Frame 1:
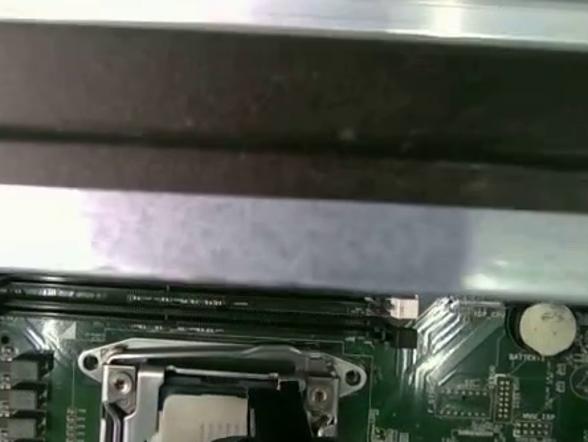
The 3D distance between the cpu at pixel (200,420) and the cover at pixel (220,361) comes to 0.8 inches.
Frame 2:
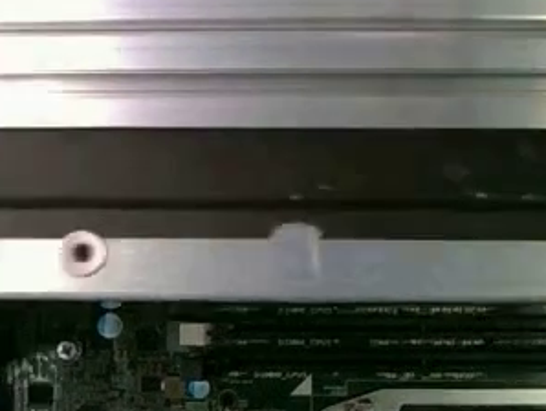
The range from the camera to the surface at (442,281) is 3.0 inches.
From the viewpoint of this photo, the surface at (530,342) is 8.7 inches away.
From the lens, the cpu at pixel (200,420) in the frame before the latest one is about 7.1 inches away.
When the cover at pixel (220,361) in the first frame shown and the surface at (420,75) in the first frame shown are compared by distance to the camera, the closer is the surface at (420,75) in the first frame shown.
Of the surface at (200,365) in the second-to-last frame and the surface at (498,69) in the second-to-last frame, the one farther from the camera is the surface at (200,365) in the second-to-last frame.
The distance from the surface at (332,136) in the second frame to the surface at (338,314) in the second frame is 6.1 inches.
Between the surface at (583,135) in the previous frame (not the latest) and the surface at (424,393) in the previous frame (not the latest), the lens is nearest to the surface at (583,135) in the previous frame (not the latest).
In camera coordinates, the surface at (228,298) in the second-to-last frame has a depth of 7.3 inches.
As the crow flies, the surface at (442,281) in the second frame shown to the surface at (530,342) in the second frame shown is 6.3 inches.
